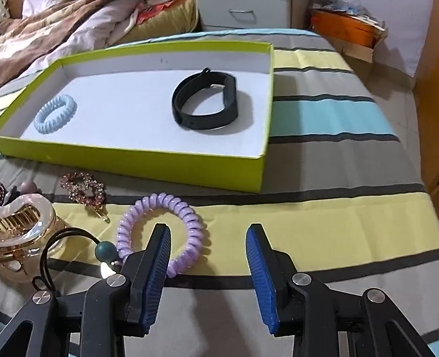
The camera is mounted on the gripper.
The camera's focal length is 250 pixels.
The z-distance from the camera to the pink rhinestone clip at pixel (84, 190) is 6.3 inches.
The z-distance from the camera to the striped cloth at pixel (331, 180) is 6.2 inches.
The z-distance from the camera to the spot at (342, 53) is 35.3 inches.
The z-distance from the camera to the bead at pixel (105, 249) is 5.0 inches.
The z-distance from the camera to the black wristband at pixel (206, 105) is 8.3 inches.
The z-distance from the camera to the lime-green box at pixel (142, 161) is 5.9 inches.
